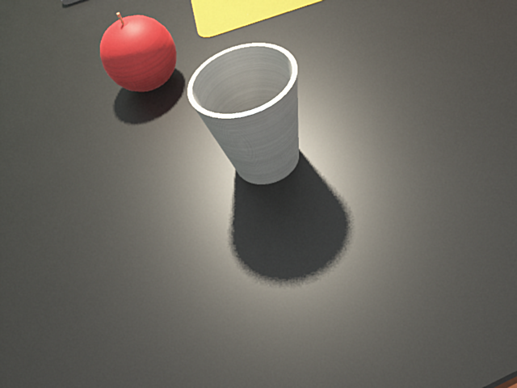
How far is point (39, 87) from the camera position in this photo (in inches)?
18.84

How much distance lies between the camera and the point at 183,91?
41.5cm

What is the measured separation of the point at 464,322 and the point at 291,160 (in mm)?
151

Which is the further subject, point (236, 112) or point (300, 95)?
point (300, 95)

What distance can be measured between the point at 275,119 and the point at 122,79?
194mm

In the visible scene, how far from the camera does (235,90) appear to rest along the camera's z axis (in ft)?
1.044

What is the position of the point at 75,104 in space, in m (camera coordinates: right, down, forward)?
(-0.187, -0.091, 0.443)

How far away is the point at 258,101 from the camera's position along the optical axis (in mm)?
328

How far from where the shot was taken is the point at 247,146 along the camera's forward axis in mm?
282

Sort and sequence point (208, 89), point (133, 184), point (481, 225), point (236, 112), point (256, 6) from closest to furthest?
1. point (481, 225)
2. point (208, 89)
3. point (236, 112)
4. point (133, 184)
5. point (256, 6)

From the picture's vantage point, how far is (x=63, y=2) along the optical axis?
0.584 m

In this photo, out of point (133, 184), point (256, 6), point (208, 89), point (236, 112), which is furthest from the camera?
point (256, 6)

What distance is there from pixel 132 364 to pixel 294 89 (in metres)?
0.195

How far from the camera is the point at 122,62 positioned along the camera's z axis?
382 millimetres

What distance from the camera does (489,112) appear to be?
1.038ft

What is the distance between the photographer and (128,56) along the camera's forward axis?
0.379 m

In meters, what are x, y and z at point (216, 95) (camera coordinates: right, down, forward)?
(-0.030, -0.070, 0.310)

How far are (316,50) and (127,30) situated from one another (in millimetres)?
172

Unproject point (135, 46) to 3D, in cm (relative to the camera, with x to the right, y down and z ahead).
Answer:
(-10.7, -12.8, 37.8)

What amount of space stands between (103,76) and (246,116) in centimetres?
27.2

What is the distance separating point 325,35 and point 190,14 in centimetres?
17.4

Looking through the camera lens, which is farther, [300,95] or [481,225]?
[300,95]

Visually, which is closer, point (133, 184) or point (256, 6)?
point (133, 184)
